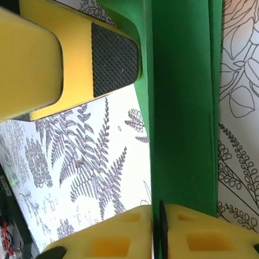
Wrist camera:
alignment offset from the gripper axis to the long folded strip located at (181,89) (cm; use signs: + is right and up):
(1, 4)
